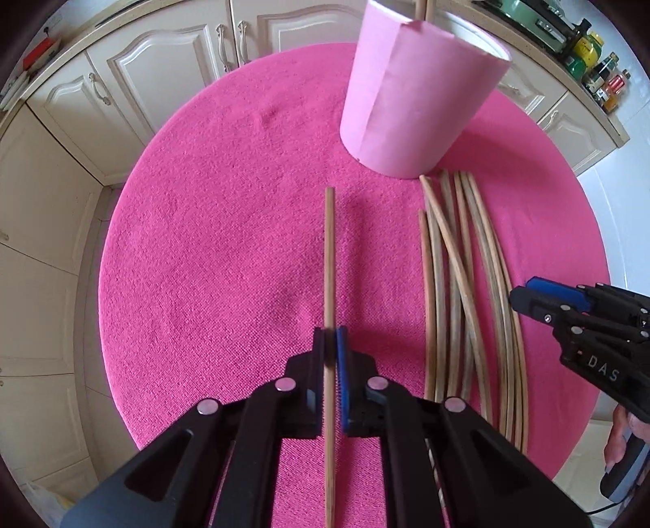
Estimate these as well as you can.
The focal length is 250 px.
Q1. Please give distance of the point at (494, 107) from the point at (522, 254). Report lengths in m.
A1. Around 0.206 m

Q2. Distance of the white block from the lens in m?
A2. No white block visible

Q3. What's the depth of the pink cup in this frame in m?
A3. Around 0.094 m

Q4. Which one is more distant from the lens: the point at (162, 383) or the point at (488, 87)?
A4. The point at (162, 383)

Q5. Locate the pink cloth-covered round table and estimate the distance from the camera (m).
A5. (211, 252), 0.135 m

